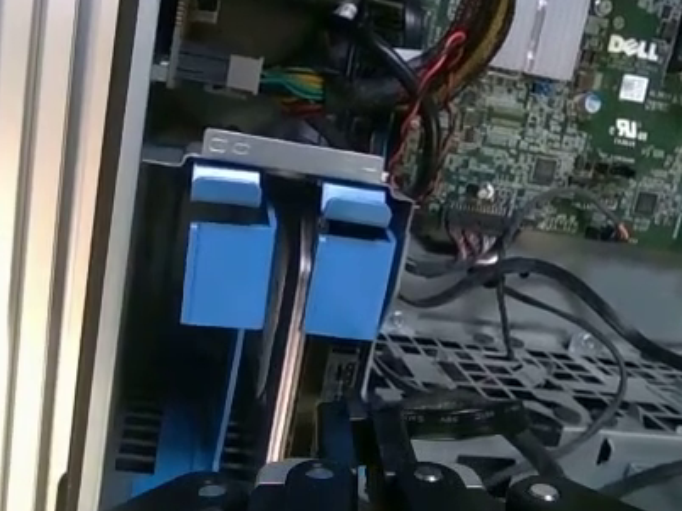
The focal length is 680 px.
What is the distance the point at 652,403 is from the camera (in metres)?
0.31

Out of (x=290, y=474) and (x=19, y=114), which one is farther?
(x=19, y=114)

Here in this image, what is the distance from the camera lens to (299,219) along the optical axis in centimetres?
17.3

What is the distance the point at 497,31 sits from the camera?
235 millimetres

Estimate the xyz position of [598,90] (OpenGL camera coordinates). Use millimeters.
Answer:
(121, 78, -319)

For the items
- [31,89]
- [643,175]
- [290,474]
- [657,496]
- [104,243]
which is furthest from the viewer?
[643,175]

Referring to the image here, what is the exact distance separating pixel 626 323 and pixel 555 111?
0.385 ft

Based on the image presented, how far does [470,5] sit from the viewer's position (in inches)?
9.10

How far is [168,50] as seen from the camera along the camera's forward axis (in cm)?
16.0

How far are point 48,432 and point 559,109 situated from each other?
0.947 feet

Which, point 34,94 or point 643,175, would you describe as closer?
point 34,94

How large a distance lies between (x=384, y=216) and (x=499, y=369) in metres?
0.17

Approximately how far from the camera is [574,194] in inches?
12.99

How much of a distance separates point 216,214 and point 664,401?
9.58 inches

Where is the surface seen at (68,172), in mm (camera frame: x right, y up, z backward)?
(-124, 38, -298)

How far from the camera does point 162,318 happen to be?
0.942 feet

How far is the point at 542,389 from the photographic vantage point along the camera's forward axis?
0.30 metres

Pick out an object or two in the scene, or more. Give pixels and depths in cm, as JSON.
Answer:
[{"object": "perforated grey wall", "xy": [509, 379], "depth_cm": 30.3}, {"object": "disk", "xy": [302, 294], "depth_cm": 17.2}]
